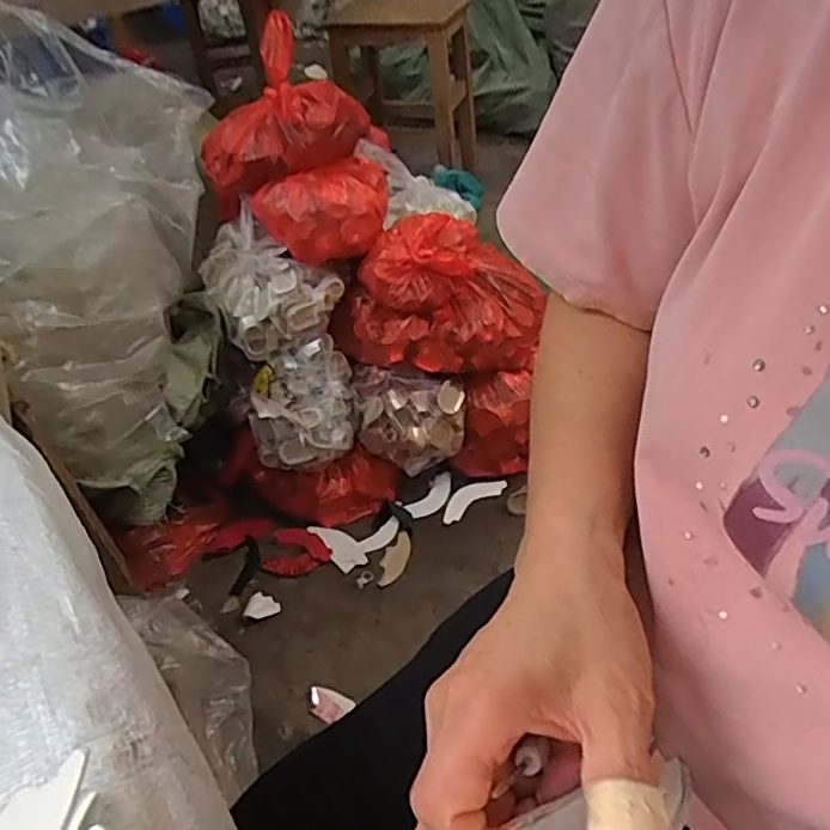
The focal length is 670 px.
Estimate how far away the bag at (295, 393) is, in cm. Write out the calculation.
Endpoints: (307, 341), (307, 469)
True span ≈ 21.1 cm
Span in pixels = 469 - 341 = 128 px
Depth = focal length · true span / span in pixels = 670 · 21.1 / 128 = 110.4 cm
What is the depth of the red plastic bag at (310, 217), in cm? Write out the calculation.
Endpoints: (254, 215), (385, 173)
True span ≈ 22.3 cm
Span in pixels = √((385 - 254)² + (215 - 173)²) = 138 px
Depth = focal length · true span / span in pixels = 670 · 22.3 / 138 = 108.3 cm
